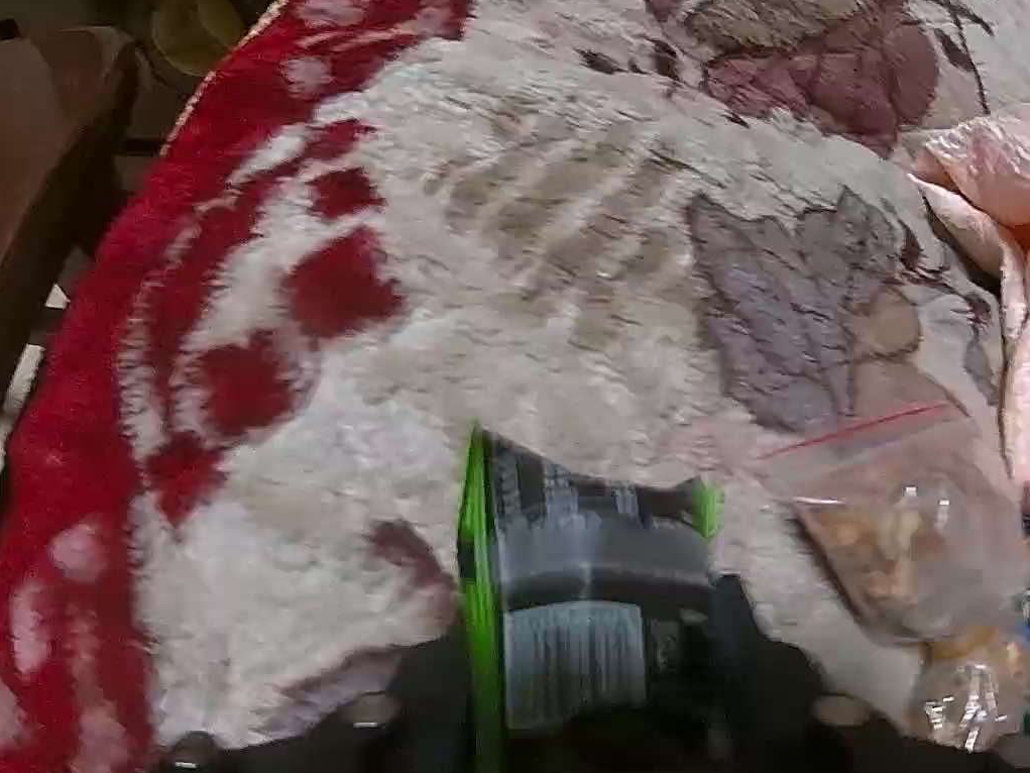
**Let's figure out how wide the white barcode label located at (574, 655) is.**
roughly 22 mm

